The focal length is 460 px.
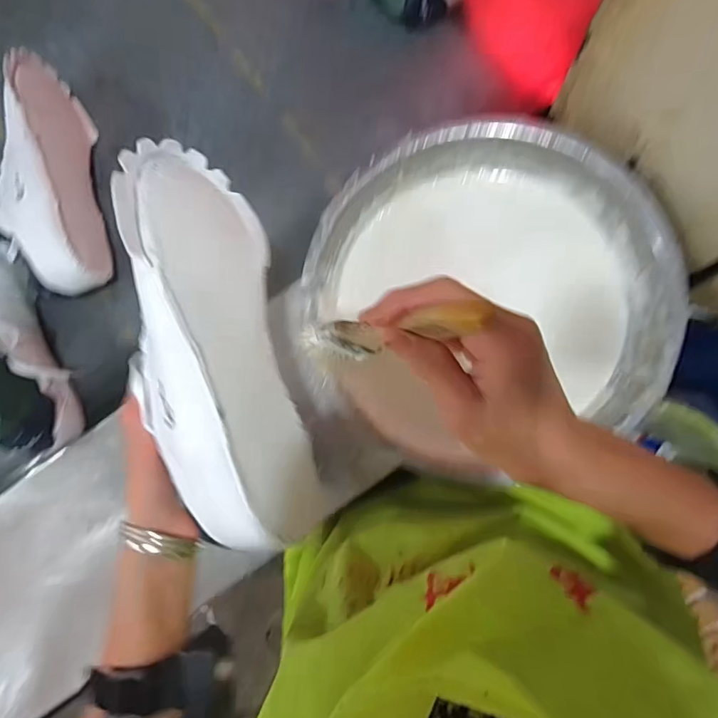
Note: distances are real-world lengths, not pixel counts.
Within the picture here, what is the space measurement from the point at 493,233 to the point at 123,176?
1.178ft

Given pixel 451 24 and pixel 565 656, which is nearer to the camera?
pixel 565 656

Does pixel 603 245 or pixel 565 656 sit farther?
pixel 603 245

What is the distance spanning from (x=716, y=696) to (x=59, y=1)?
0.977 meters

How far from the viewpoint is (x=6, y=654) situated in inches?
20.91

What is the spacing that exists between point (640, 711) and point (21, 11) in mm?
991

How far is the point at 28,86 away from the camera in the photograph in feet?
1.782

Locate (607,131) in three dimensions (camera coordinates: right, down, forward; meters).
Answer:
(0.234, -0.215, 0.431)

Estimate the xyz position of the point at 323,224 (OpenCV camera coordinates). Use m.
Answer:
(-0.034, -0.130, 0.444)

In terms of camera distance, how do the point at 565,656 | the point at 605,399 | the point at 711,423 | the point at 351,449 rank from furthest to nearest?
the point at 711,423, the point at 351,449, the point at 605,399, the point at 565,656

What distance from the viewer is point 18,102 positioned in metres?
0.520

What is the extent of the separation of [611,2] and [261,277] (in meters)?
0.337

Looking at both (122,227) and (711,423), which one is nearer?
(122,227)

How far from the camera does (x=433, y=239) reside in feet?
1.654

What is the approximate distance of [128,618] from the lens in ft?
1.091

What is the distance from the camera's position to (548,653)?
8.43 inches

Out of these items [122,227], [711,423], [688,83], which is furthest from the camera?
[711,423]

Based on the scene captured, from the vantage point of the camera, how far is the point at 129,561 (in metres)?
0.336

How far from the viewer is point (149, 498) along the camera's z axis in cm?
33.5

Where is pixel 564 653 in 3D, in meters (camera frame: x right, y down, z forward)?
(0.096, 0.138, 0.214)

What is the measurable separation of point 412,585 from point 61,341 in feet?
1.790

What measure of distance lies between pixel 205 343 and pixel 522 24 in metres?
0.578

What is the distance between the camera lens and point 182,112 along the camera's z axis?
0.614 meters
